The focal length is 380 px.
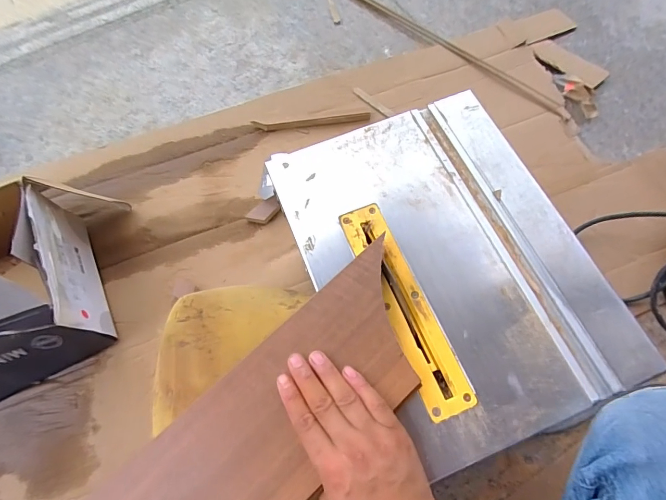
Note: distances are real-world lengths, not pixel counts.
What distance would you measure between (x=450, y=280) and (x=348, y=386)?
0.522 ft

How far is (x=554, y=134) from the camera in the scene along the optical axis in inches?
31.49

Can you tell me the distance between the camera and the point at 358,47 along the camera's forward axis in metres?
0.904

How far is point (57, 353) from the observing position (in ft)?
2.351

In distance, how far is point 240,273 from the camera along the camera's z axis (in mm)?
709

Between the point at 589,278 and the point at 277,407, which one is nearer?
the point at 277,407

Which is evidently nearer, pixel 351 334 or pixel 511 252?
pixel 351 334

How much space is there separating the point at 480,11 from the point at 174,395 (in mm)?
1052

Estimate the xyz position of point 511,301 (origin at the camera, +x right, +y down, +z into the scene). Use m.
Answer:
(0.188, 0.054, 0.405)

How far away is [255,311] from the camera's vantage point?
0.436m

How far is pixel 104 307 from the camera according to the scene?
2.177ft

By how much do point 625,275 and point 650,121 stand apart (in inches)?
14.72

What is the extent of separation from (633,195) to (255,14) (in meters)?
0.931

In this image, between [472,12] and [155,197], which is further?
[472,12]

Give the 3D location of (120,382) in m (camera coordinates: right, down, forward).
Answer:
(-0.355, 0.221, 0.638)

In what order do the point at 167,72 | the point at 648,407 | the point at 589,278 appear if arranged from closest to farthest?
the point at 648,407 < the point at 589,278 < the point at 167,72

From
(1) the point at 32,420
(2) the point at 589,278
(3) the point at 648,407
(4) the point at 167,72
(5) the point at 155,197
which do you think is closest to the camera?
(3) the point at 648,407

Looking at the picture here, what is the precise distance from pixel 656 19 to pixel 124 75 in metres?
1.262

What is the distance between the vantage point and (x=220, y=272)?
2.306ft

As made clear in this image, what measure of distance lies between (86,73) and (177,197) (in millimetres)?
406

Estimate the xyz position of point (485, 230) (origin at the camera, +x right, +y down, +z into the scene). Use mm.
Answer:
(174, -22, 439)

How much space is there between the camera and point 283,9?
3.126 feet

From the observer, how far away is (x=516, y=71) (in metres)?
0.854
